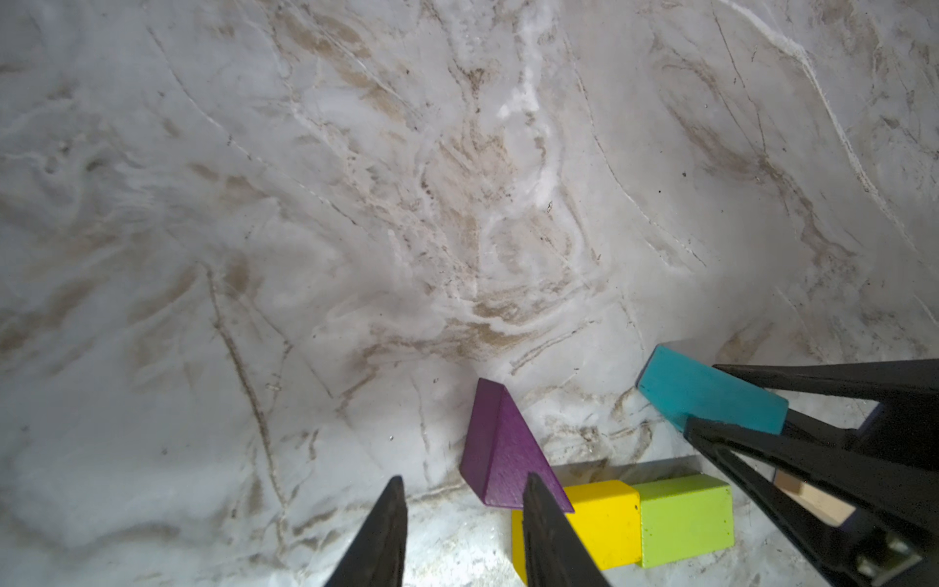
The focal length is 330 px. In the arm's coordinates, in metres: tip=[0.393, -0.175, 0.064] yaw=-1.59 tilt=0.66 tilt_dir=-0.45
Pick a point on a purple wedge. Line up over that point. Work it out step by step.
Purple wedge: at (502, 453)
Spot straight below the gripper: (429, 442)
Offset right in the picture ≈ 0.021 m
Offset up in the picture ≈ 0.001 m
Picture right, in the arm's axes = (cos(yaw), sin(yaw)) = (cos(-1.59), sin(-1.59)) = (-0.019, -1.000)
Picture up, in the arm's axes = (-sin(yaw), cos(yaw)) = (1.000, -0.019)
Move = offset right · picture right + offset up · picture up = 0.021 · (-0.019, -1.000) + 0.001 · (1.000, -0.019) = (0.001, -0.021) m
Goal = tip + move = (0.393, -0.175) + (0.001, -0.021) = (0.394, -0.196) m
Distance to move = √(0.001² + (-0.021)²) = 0.021 m
Lined up before moving (within 0.02 m)? 0.021 ≥ 0.02, so no
